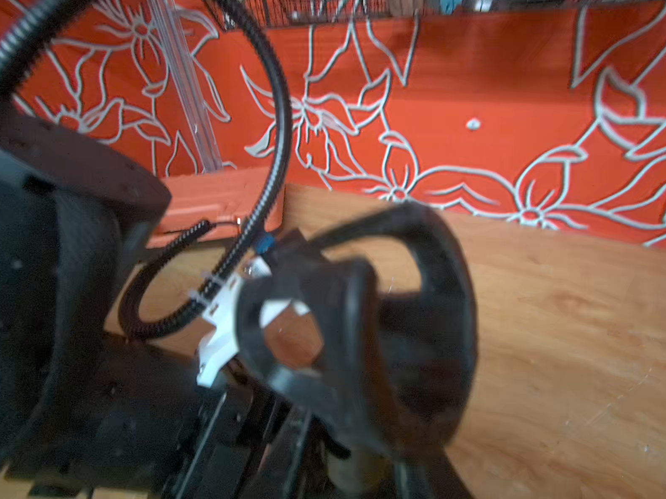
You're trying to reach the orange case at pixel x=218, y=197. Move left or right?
left
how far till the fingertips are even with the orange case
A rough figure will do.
approximately 381 millimetres
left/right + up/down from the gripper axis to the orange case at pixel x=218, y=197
231 millimetres to the left, 59 millimetres down
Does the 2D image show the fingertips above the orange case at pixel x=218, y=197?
no
